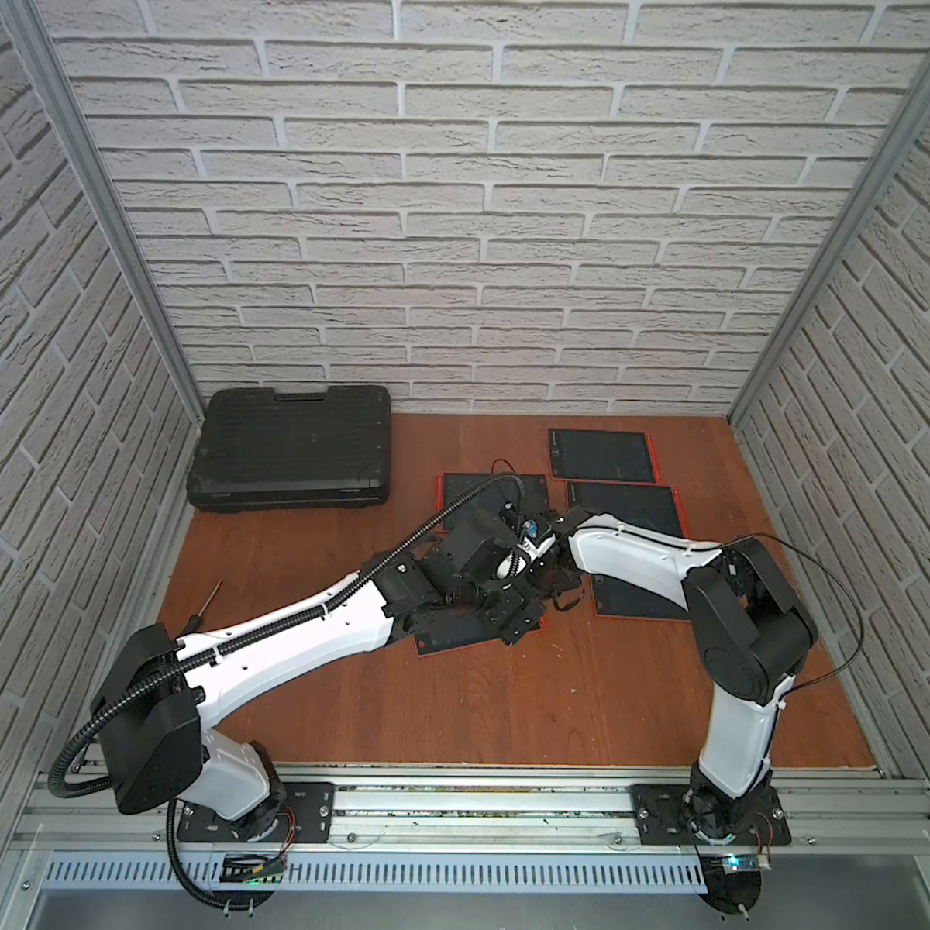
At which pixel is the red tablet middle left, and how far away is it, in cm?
(501, 511), 81.8 cm
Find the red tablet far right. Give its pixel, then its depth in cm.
(604, 455), 116.1 cm
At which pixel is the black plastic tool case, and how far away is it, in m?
(256, 448), 1.069 m
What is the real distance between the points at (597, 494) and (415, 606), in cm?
65.8
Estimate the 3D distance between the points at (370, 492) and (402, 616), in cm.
51.7
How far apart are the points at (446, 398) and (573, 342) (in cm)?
29.5
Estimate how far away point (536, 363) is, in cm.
117.0
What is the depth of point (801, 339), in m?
1.05
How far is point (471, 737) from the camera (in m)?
0.82
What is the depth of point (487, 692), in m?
0.86
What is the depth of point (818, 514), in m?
1.01
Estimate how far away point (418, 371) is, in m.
1.19
